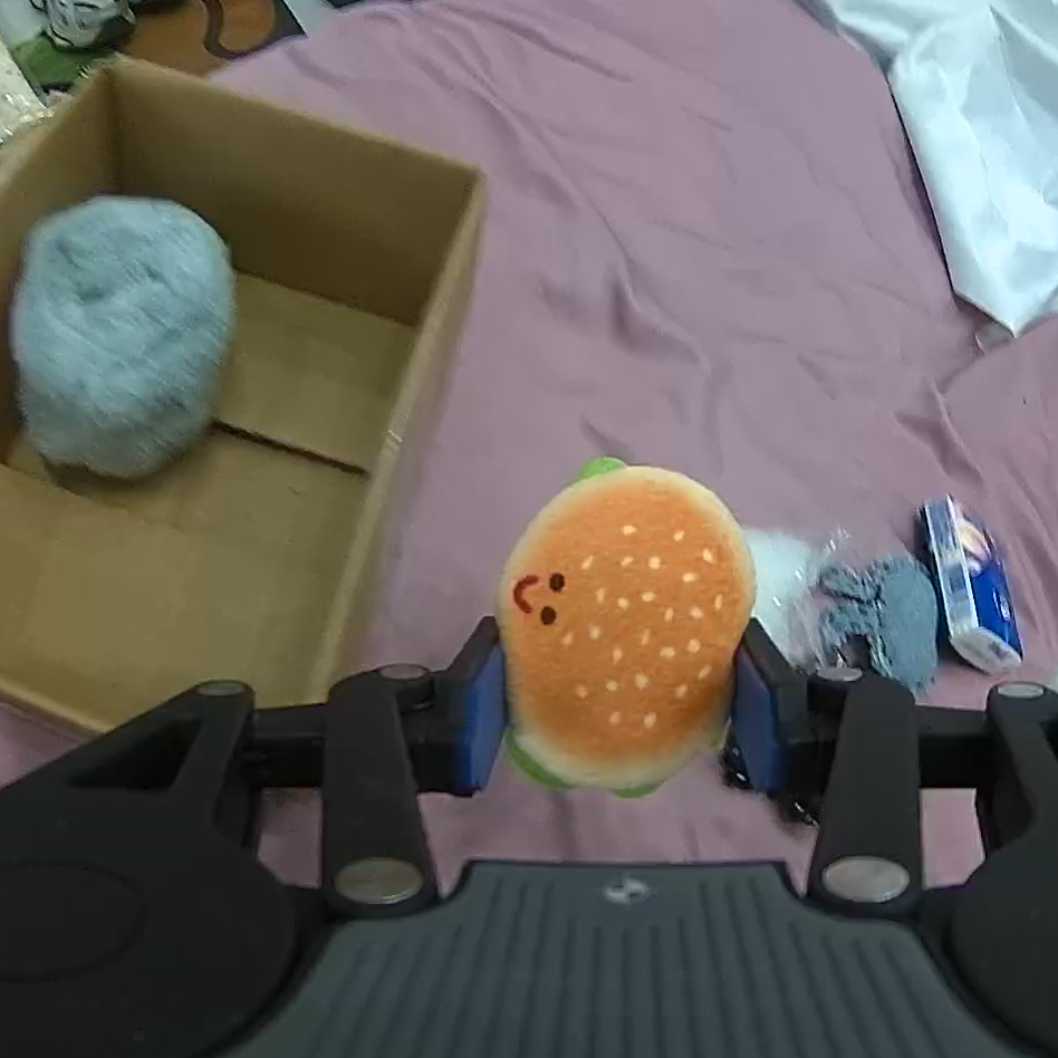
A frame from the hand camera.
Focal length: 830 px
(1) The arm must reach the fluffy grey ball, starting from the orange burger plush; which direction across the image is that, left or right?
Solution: left
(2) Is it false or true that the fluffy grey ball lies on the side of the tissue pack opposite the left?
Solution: false
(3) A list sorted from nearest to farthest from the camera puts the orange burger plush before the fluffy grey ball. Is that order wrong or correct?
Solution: correct
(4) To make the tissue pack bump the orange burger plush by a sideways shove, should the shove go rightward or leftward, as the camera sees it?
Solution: leftward
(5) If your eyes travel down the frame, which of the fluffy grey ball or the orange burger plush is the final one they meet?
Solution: the orange burger plush
